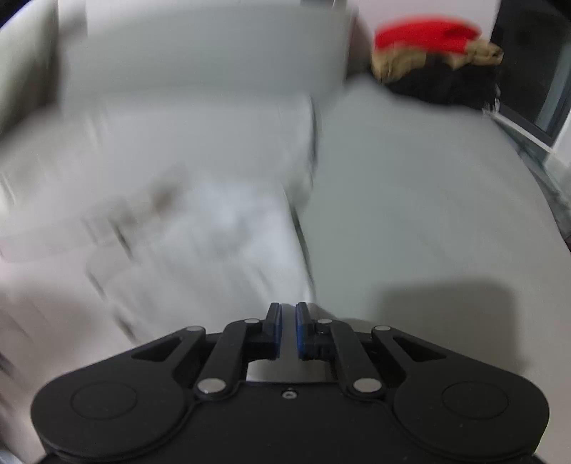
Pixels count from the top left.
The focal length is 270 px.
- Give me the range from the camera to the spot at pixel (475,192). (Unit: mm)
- 200 mm
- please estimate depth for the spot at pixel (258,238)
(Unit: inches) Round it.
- 8 in
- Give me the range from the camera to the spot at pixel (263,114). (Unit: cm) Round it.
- 42 cm
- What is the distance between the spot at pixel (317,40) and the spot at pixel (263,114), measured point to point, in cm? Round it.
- 19 cm
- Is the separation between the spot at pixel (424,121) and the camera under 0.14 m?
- No
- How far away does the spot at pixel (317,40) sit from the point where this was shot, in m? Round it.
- 0.38 m
